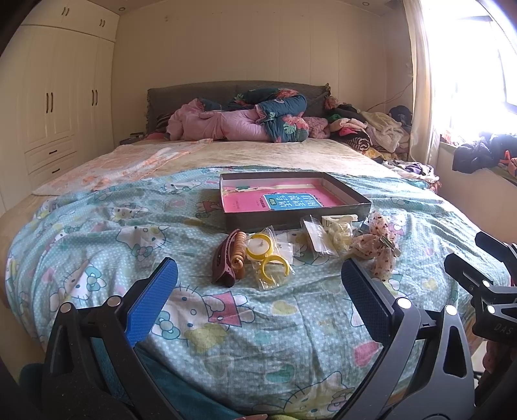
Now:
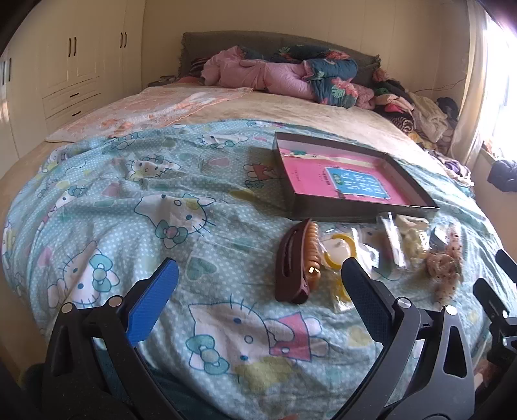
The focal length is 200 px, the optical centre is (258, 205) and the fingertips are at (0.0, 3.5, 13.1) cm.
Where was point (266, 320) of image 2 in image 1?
[204, 296]
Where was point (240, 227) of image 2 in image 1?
[188, 242]
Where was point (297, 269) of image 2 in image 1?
[223, 260]
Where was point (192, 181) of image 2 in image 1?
[156, 217]
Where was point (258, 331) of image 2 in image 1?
[199, 304]
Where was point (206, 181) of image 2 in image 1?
[166, 216]
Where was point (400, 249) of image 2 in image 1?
[322, 240]
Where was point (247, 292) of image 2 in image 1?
[192, 281]
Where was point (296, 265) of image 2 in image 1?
[223, 257]
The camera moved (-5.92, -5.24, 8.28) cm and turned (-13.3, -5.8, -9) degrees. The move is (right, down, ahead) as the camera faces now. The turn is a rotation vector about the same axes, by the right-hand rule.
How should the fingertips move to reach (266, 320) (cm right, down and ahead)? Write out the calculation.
In image 1: (204, 296)
Lens distortion: large, but it has little effect on this depth
With the camera's turn undone = (204, 296) rotated by (13.3, 5.8, 9) degrees = (219, 236)
Shift in y = 236 - 320 = -84 px
Pixels from centre = 236 - 205 = 31 px
Depth = (focal length × move down - pixels from centre × move ahead) / shift = (200 × (-5.24) - 31 × 8.28) / (-84) = (-1048 - 256.68) / (-84) = -1304.68 / (-84) = 15.5 cm
Right of the camera ≈ 0.7 cm
Down from the camera ≈ 10.1 cm
Offset = (right, down, depth) - fingertips = (0.7, 10.1, 15.5) - (0.0, 3.5, 13.1) = (0.7, 6.6, 2.4) cm
If I closed now, would that point be between the fingertips? no
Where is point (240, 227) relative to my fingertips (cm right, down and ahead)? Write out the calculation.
In image 1: (188, 242)
Lens distortion: small
With the camera's turn undone = (188, 242) rotated by (13.3, 5.8, 9) degrees = (209, 186)
Shift in y = 186 - 227 = -41 px
Pixels from centre = 186 - 205 = -19 px
Depth = (focal length × move down - pixels from centre × move ahead) / shift = (200 × (-5.24) - (-19) × 8.28) / (-41) = (-1048 - (-157.32)) / (-41) = -890.68 / (-41) = 21.7 cm
Right of the camera = (x - centre x) × depth / focal length = (240 - 258) × 21.7 / 200 = -2.0 cm
Down from the camera = (y - centre y) × depth / focal length = (227 - 205) × 21.7 / 200 = 2.4 cm
Offset = (right, down, depth) - fingertips = (-2.0, 2.4, 21.7) - (0.0, 3.5, 13.1) = (-2.0, -1.1, 8.6) cm
If I closed now, would that point be between the fingertips? no
